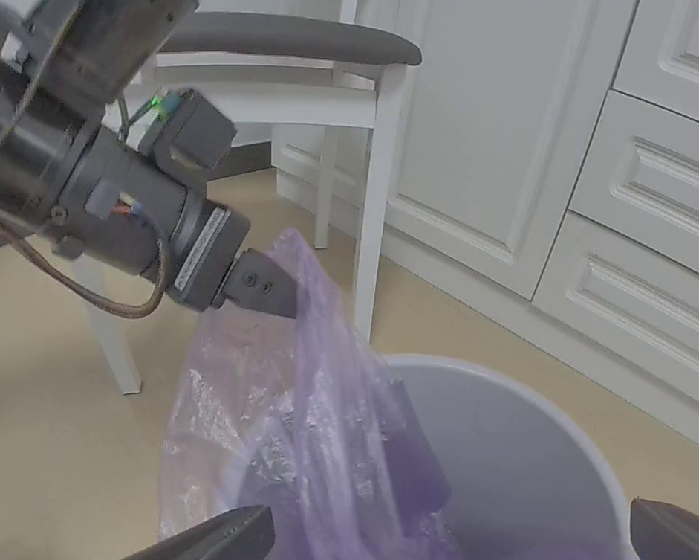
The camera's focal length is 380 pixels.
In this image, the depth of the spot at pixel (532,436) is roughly 9.0 inches.
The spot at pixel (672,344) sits 17.1 inches from the camera.
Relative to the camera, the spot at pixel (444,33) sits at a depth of 22.6 inches.
